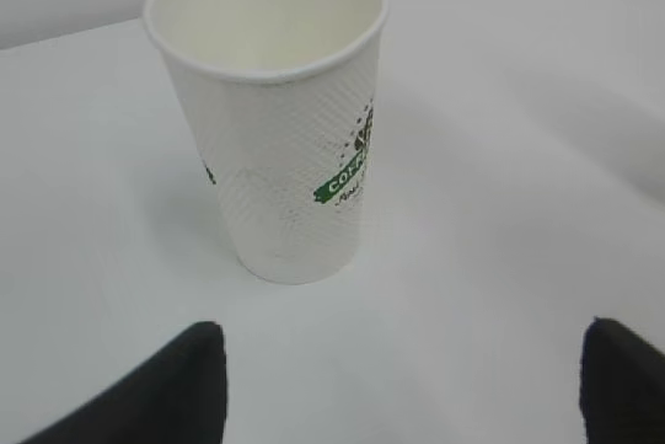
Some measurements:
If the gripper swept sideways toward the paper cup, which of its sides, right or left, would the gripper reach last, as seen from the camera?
left
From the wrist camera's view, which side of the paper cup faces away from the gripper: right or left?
left
